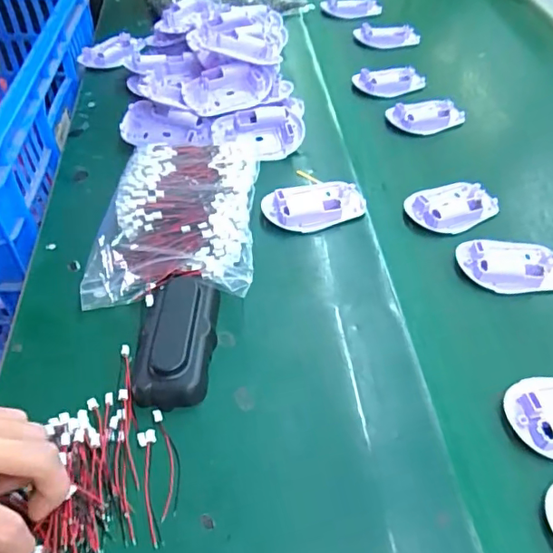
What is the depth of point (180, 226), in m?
0.44
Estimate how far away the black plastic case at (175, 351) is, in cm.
37.8
